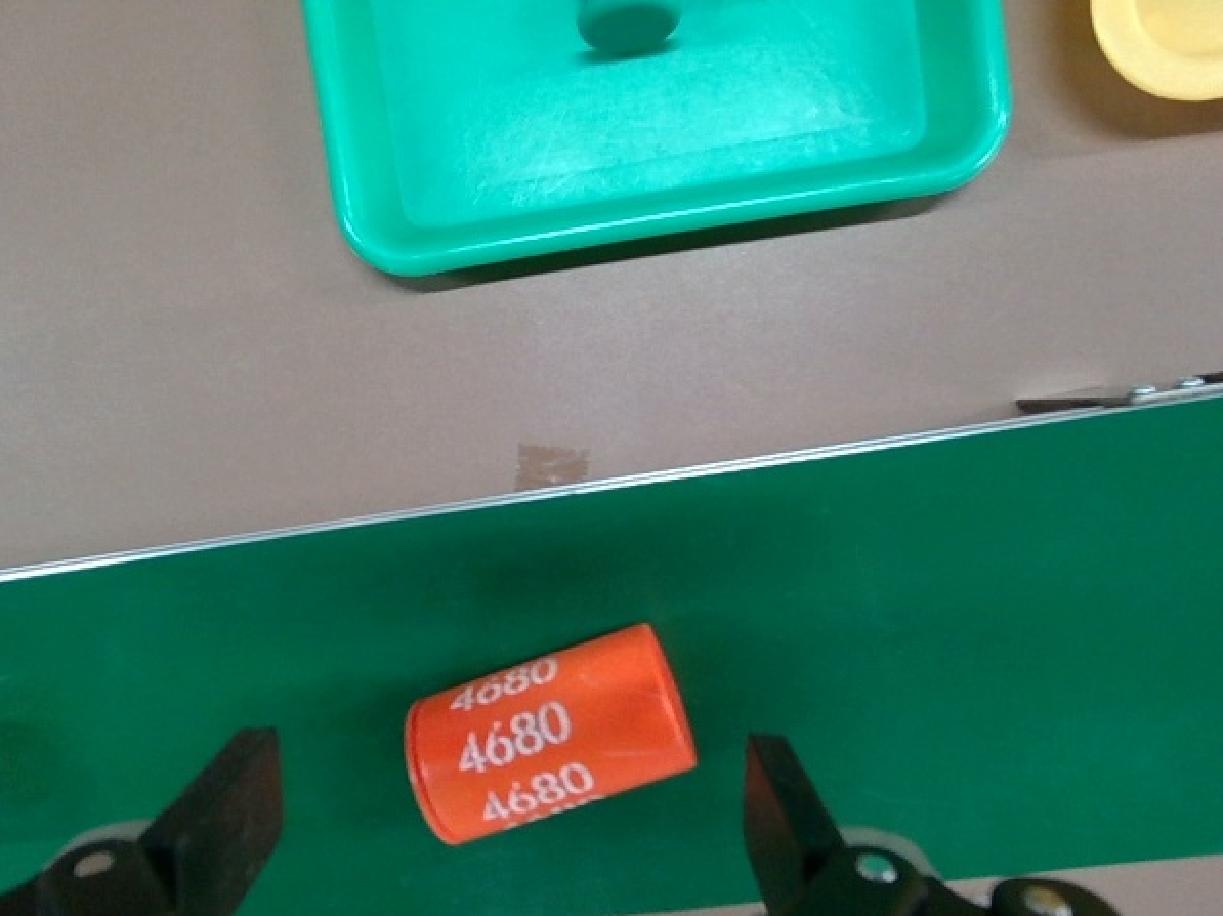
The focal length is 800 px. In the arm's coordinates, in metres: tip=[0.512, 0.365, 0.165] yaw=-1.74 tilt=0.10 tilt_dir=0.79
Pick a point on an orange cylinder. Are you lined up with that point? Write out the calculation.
Orange cylinder: pixel (578, 726)
Going straight down, the gripper lands at: (564, 625)
Offset right in the image ~ 0.007 m
Offset up in the image ~ -0.019 m
Image right, in the arm's axes = (cos(yaw), sin(yaw)) = (cos(-1.74), sin(-1.74)) = (-0.168, -0.986)
Image up, in the arm's axes = (-sin(yaw), cos(yaw)) = (0.986, -0.168)
Move = offset right * image right + offset up * image up = 0.007 * (-0.168, -0.986) + (-0.019) * (0.986, -0.168) = (-0.020, -0.004) m
Goal = tip + move = (0.512, 0.365) + (-0.020, -0.004) = (0.492, 0.361) m
Distance to move = sqrt((-0.020)**2 + (-0.004)**2) = 0.02040 m
Lined up (within 0.02 m)? 0.02040 >= 0.02, so no
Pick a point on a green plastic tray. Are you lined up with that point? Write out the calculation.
Green plastic tray: pixel (488, 142)
Going straight down, the gripper lands at: (564, 625)
Offset right in the image ~ -0.034 m
Offset up in the image ~ 0.182 m
Image right, in the arm's axes = (cos(yaw), sin(yaw)) = (cos(-1.74), sin(-1.74)) = (-0.168, -0.986)
Image up, in the arm's axes = (-sin(yaw), cos(yaw)) = (0.986, -0.168)
Move = offset right * image right + offset up * image up = -0.034 * (-0.168, -0.986) + 0.182 * (0.986, -0.168) = (0.185, 0.003) m
Goal = tip + move = (0.512, 0.365) + (0.185, 0.003) = (0.697, 0.368) m
Distance to move = sqrt(0.185**2 + 0.003**2) = 0.185 m
Lined up (within 0.02 m)? 0.185 >= 0.02, so no
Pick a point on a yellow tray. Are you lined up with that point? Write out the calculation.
Yellow tray: pixel (1156, 19)
Going straight down, the gripper lands at: (564, 625)
Offset right in the image ~ 0.222 m
Offset up in the image ~ 0.219 m
Image right, in the arm's axes = (cos(yaw), sin(yaw)) = (cos(-1.74), sin(-1.74)) = (-0.168, -0.986)
Image up, in the arm's axes = (-sin(yaw), cos(yaw)) = (0.986, -0.168)
Move = offset right * image right + offset up * image up = 0.222 * (-0.168, -0.986) + 0.219 * (0.986, -0.168) = (0.179, -0.256) m
Goal = tip + move = (0.512, 0.365) + (0.179, -0.256) = (0.691, 0.109) m
Distance to move = sqrt(0.179**2 + (-0.256)**2) = 0.312 m
Lined up (within 0.02 m)? 0.312 >= 0.02, so no
